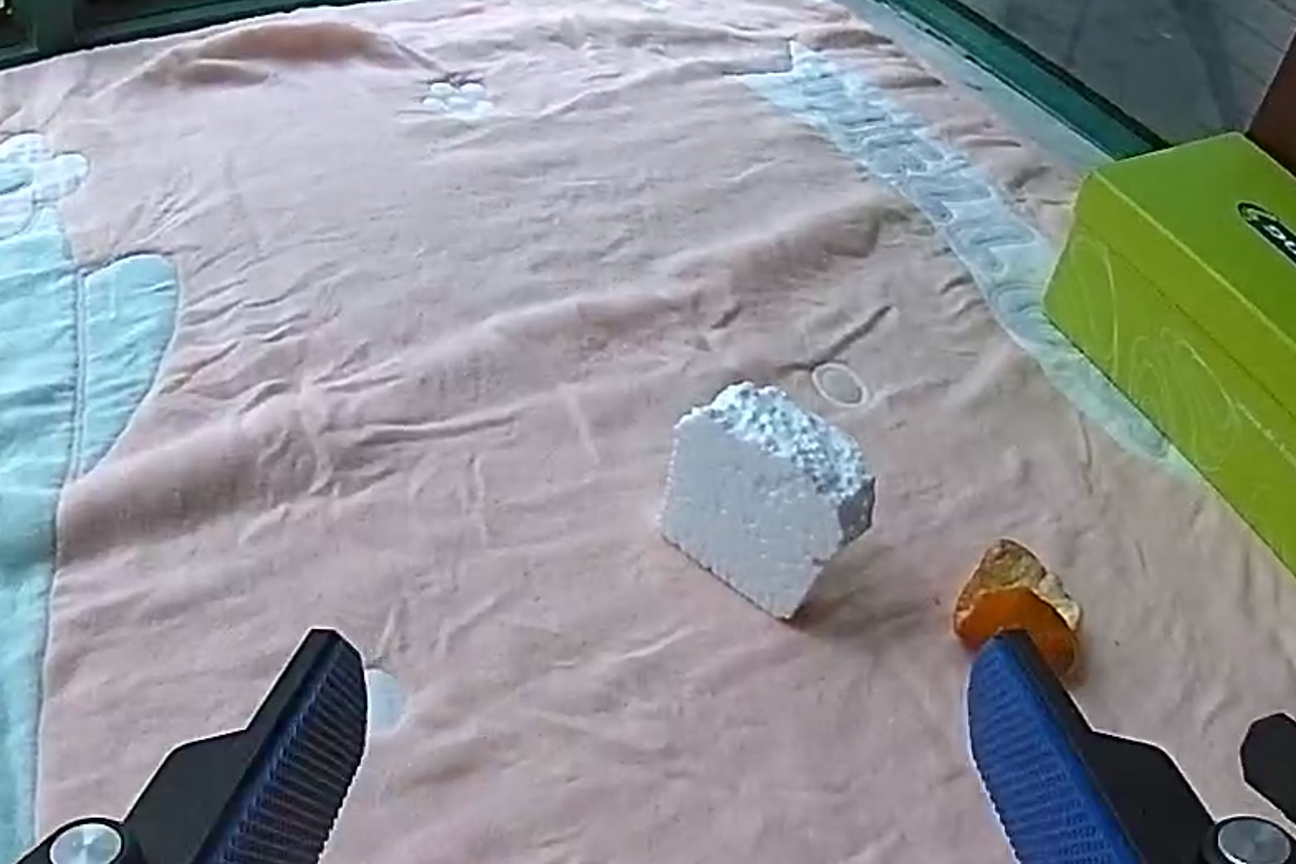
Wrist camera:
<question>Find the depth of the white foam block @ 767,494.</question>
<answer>The depth is 31.1cm.</answer>
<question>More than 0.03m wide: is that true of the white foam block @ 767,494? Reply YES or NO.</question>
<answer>YES.</answer>
